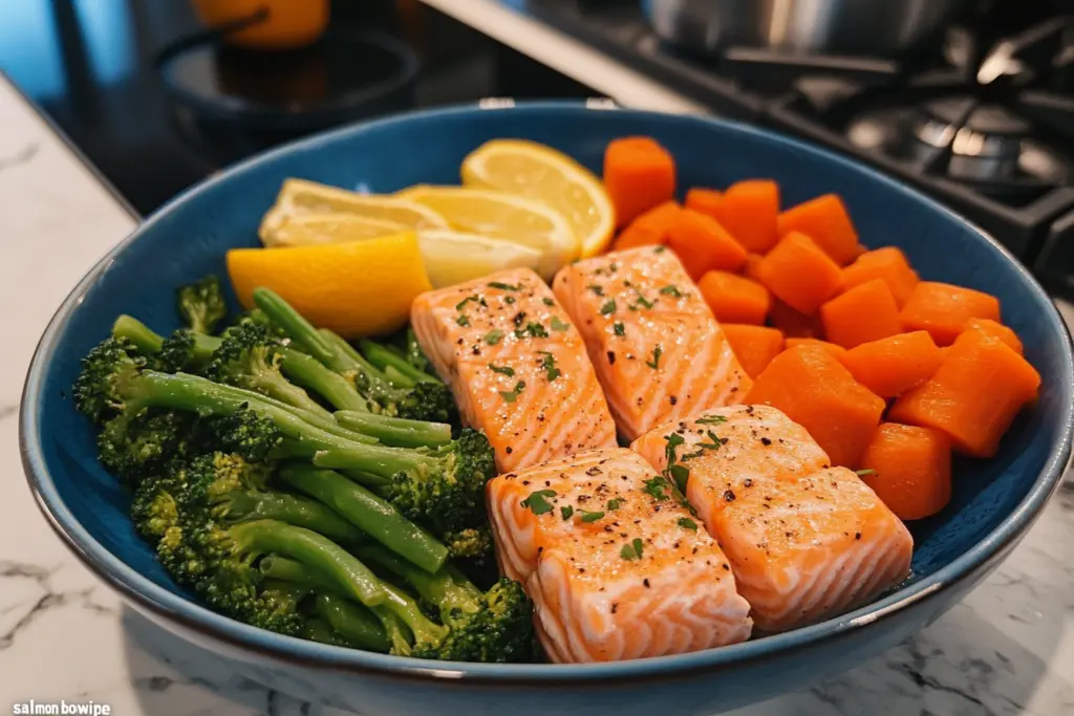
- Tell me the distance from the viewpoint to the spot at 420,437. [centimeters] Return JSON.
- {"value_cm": 37.6}
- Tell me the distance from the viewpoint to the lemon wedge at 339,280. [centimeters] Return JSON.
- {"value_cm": 42.8}
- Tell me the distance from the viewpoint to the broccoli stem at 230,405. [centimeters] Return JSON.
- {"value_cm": 36.7}
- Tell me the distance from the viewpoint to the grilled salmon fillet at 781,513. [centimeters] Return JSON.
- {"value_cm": 34.5}
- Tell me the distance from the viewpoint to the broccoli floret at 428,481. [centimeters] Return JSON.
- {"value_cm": 35.4}
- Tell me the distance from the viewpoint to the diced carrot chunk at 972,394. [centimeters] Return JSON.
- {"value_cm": 38.1}
